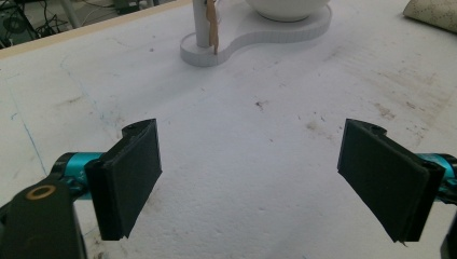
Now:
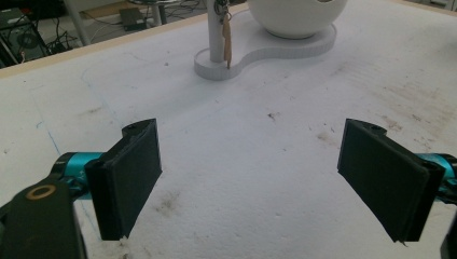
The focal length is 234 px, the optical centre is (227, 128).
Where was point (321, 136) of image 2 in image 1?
[311, 126]
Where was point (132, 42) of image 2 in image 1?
[116, 26]
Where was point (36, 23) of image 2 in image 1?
[22, 6]
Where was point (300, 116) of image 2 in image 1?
[289, 104]
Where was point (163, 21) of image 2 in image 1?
[155, 2]
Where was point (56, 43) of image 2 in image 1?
[46, 28]
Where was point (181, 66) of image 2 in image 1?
[167, 52]
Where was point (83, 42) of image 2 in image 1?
[74, 26]
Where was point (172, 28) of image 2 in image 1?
[160, 11]
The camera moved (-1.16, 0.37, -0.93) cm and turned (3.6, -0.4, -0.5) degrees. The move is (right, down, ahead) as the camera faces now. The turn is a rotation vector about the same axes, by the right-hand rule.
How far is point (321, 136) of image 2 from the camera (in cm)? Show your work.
In image 1: (311, 126)
Lens distortion: small
With the camera's turn undone = (311, 126) rotated by (-3.6, 0.4, 0.5) degrees = (313, 141)
Shift in x = 313 − 321 = -8 px, too small to triangulate
Depth ≈ 20.9 cm
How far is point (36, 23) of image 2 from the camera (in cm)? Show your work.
In image 1: (22, 6)
Lens distortion: small
With the camera's turn undone = (22, 6) rotated by (-3.6, 0.4, 0.5) degrees = (32, 23)
Shift in x = 32 − 36 = -4 px, too small to triangulate
Depth ≈ 178.3 cm
